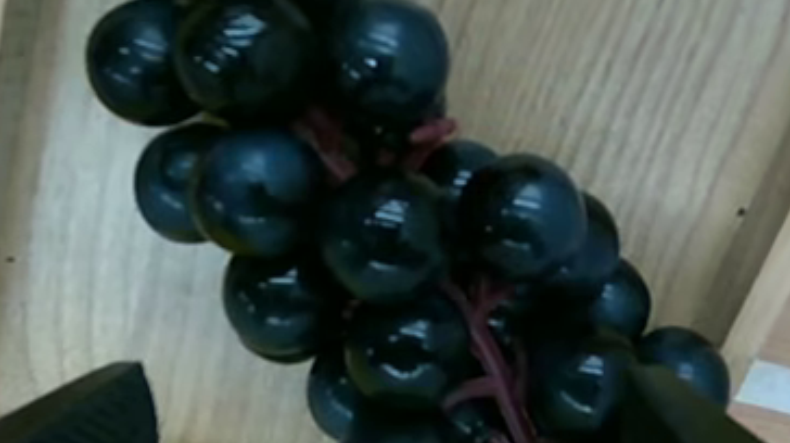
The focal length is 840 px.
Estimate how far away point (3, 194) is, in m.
0.162
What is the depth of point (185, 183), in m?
0.138
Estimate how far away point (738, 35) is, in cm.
16.4
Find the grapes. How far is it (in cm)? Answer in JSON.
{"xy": [374, 229], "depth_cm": 12.4}
